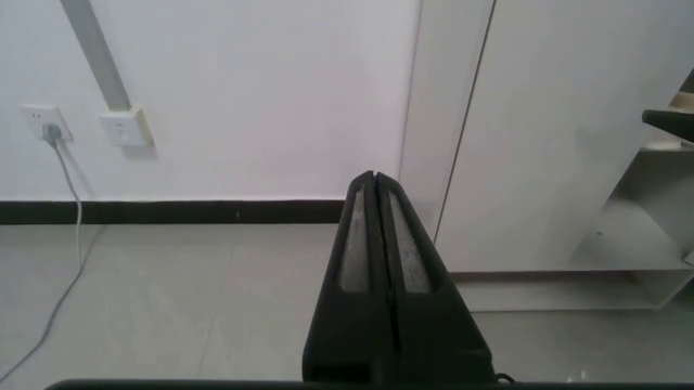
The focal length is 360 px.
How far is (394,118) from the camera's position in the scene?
619 mm

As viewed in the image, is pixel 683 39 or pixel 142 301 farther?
pixel 142 301

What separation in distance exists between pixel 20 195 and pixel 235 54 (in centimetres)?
53.2

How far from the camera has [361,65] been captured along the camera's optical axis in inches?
22.14

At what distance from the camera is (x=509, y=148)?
0.399 metres

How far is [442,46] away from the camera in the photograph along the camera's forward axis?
16.20 inches

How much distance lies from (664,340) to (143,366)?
887 mm

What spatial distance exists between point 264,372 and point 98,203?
1.553 ft

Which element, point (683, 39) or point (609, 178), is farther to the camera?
point (609, 178)

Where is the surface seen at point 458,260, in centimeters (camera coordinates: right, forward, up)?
(16.9, 52.5, -9.3)

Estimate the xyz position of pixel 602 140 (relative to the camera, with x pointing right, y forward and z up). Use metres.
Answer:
(0.297, 0.400, 0.067)

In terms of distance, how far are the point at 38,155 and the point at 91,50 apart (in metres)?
0.257

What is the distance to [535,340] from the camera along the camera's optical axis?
1.978 feet

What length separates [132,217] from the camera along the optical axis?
2.324ft

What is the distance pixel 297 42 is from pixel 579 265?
0.576 metres

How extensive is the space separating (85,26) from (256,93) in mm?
253

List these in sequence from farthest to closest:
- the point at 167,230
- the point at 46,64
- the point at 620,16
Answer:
1. the point at 167,230
2. the point at 46,64
3. the point at 620,16

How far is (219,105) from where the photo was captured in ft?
1.942

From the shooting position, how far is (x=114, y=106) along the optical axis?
0.570 m

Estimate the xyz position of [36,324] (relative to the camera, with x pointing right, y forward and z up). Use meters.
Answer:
(-0.522, 0.585, -0.214)

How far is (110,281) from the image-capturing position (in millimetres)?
645

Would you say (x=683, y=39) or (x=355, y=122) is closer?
(x=683, y=39)

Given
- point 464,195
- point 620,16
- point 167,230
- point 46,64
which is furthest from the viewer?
point 167,230
